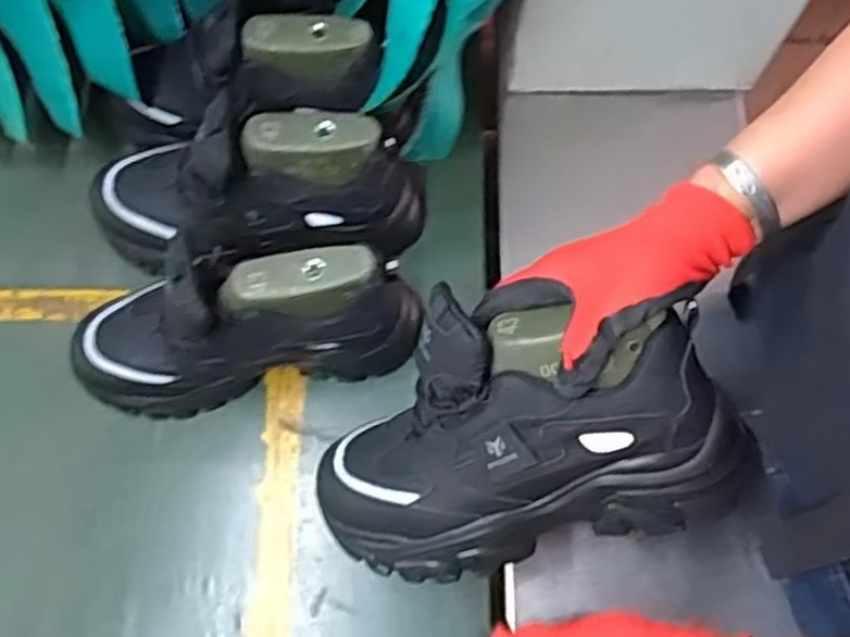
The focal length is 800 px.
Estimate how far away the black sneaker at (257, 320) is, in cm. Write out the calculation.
Opposite edges: (72, 369), (417, 295)
True size across the view ≈ 29.8 cm
Size in pixels = √((417 - 72)² + (369 - 295)²) = 353 px
Depth = focal length × true size / size in pixels = 800 × 29.8 / 353 = 67.5 cm
